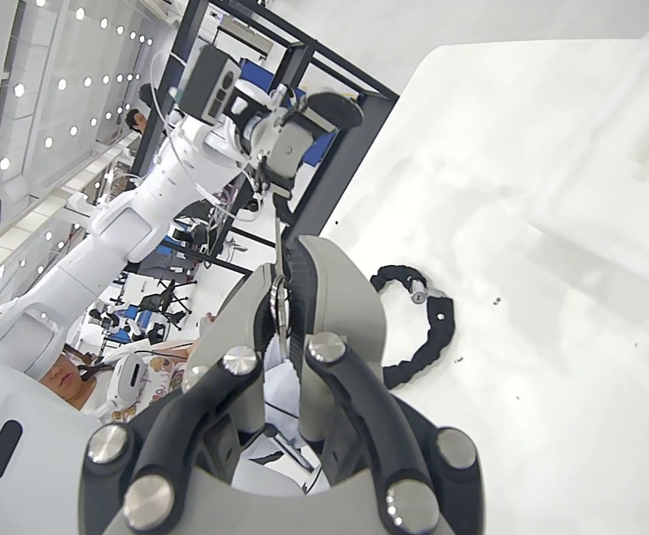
1. Does the camera see the spot at pixel (604, 154) at a greater distance than the small key at (280, 298)?
Yep.
2. Order the spot at pixel (26, 49) and the spot at pixel (612, 271) by distance to the camera: which is closest?
spot at pixel (612, 271)
3. Which one is deeper in the image, the spot at pixel (491, 472) or the spot at pixel (80, 142)?
spot at pixel (80, 142)
4. Tell me if the spot at pixel (101, 382) is nearer to the camera than 2000 millimeters.
Yep.
